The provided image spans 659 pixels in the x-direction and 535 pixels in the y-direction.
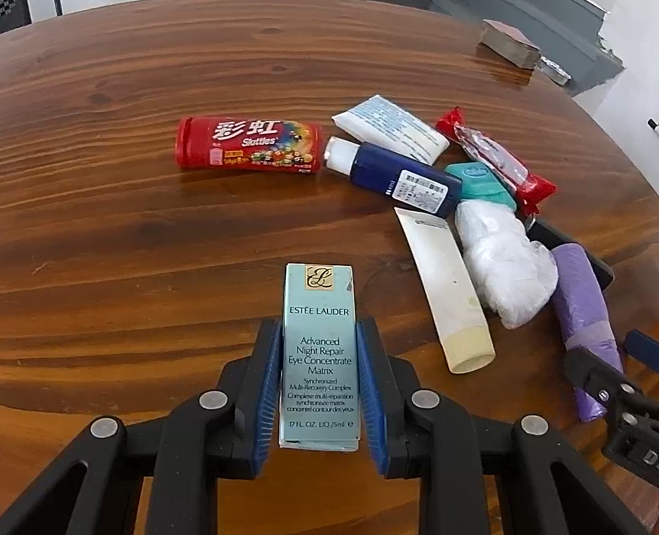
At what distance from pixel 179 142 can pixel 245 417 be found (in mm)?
179

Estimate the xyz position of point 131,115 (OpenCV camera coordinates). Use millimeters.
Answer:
(-156, -118, 241)

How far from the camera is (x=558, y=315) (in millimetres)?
188

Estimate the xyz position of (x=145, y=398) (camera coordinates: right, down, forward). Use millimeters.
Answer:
(-79, 58, 138)

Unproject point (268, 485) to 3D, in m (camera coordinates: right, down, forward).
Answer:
(-0.024, 0.089, 0.128)

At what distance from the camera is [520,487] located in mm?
56

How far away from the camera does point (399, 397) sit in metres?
0.081

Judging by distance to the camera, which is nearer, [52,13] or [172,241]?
[172,241]

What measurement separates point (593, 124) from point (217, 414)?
607mm

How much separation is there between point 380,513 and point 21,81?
49.0 cm

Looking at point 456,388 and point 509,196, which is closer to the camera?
point 456,388

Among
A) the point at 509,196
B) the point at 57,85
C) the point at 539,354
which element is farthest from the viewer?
the point at 57,85

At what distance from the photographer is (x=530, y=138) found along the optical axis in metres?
0.330

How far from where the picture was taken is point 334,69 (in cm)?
32.8

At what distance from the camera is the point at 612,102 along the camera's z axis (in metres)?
1.024

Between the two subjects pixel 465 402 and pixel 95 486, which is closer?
pixel 95 486

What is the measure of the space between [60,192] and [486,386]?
27.8cm

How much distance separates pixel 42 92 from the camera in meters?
0.247

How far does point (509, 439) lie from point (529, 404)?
0.398ft

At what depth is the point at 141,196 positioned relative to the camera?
0.198 m

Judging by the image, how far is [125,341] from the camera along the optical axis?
0.490 feet

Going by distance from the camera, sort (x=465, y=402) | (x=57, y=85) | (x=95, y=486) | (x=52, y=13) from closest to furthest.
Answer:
(x=95, y=486) → (x=465, y=402) → (x=57, y=85) → (x=52, y=13)

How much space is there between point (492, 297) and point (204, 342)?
13.9 centimetres
